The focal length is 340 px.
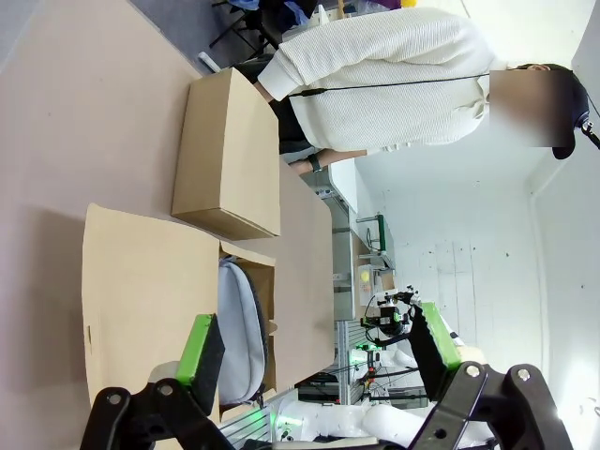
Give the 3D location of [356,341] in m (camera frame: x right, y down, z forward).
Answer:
(0.365, 0.721, 2.095)

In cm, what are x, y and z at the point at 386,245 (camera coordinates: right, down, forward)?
(60.7, 10.6, 233.1)

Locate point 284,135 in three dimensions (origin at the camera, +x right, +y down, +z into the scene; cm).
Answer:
(-4.4, -27.0, 94.6)

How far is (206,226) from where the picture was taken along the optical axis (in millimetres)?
530

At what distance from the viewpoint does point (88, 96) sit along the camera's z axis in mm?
330

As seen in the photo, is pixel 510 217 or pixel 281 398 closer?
pixel 281 398

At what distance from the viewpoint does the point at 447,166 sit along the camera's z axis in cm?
335.4

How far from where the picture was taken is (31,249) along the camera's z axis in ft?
0.850

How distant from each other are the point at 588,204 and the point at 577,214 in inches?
7.58

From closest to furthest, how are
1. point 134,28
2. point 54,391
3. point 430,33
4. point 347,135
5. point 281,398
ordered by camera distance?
point 54,391 < point 134,28 < point 430,33 < point 347,135 < point 281,398

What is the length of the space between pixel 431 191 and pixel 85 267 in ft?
12.974

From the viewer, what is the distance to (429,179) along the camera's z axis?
3.616 metres

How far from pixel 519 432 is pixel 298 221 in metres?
0.901

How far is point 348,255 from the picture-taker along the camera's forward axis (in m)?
2.225

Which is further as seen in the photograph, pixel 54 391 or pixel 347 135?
pixel 347 135

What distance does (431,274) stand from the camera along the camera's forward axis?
348.3 centimetres

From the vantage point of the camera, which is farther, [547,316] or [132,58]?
[547,316]

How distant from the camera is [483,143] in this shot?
9.694ft

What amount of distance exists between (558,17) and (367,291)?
259.1 centimetres

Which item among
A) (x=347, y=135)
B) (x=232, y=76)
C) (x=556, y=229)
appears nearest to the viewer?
(x=232, y=76)

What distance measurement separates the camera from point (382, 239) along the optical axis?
220.2 cm

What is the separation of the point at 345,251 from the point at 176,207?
6.421 feet

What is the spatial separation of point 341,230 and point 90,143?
7.534 ft
